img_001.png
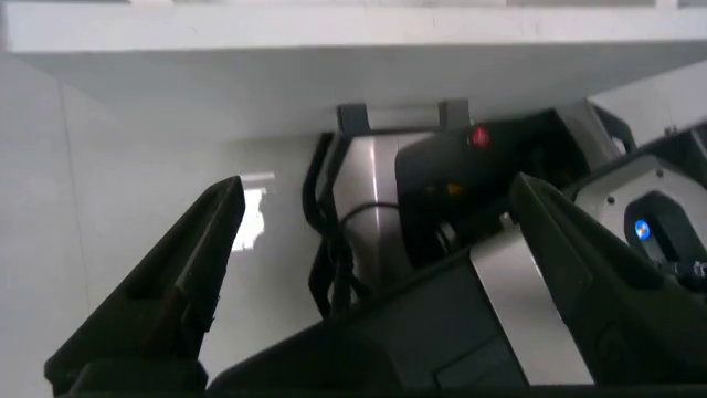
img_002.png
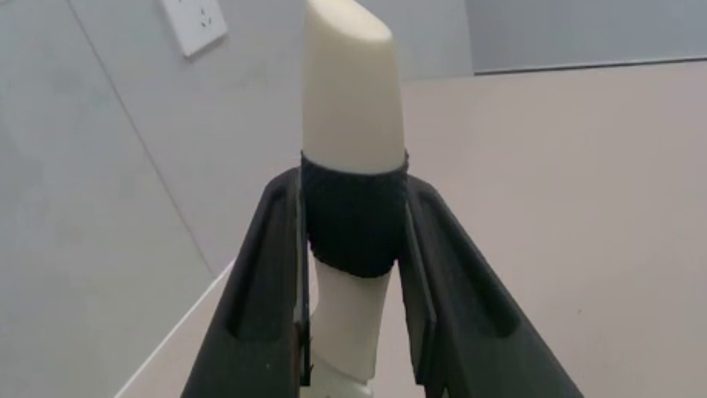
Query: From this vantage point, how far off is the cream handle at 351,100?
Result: Roughly 0.09m.
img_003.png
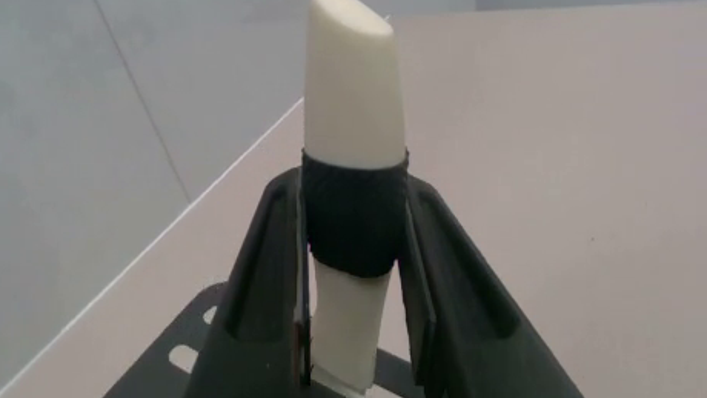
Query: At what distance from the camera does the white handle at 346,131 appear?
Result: Roughly 0.09m.
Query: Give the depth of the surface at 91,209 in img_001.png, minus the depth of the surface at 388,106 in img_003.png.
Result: 0.56m.
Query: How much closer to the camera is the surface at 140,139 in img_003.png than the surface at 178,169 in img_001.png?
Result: 0.20m.
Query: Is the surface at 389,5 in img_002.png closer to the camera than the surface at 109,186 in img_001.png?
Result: No.
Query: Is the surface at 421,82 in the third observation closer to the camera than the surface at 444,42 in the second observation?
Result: Yes.
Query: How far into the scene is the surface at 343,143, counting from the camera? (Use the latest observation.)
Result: Roughly 0.09m.
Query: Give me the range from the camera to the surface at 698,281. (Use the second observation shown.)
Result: Roughly 0.48m.
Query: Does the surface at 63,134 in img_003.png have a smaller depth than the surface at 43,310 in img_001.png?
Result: Yes.
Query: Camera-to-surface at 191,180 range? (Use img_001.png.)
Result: Roughly 0.70m.
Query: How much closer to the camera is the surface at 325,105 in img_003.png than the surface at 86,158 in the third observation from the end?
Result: 0.58m.
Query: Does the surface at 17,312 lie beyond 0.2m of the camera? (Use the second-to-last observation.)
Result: Yes.
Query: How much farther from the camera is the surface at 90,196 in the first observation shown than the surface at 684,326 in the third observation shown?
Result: 0.30m.
